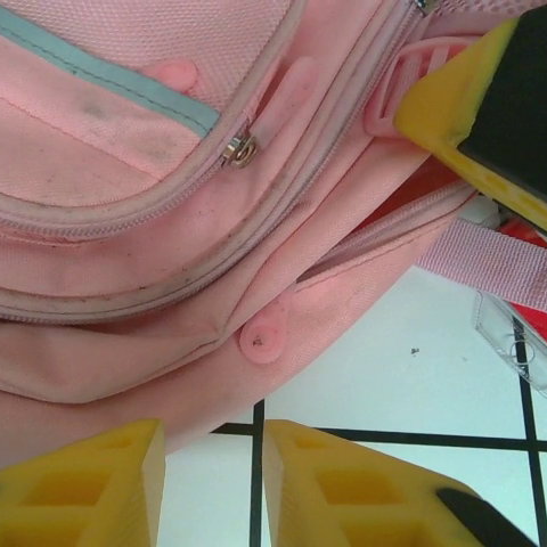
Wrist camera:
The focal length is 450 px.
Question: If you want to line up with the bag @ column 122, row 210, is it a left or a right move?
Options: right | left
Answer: left

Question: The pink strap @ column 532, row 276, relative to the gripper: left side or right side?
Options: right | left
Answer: right

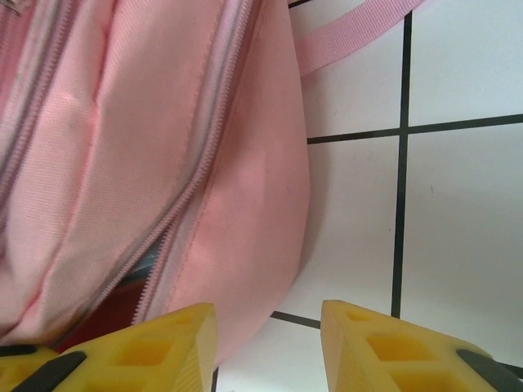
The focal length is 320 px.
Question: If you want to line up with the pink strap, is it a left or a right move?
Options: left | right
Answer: right

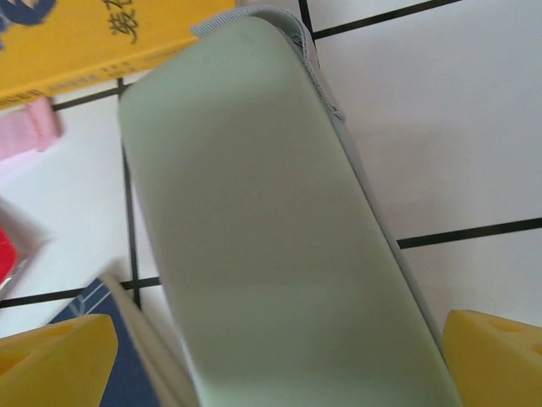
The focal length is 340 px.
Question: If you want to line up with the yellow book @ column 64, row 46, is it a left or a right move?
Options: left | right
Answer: left

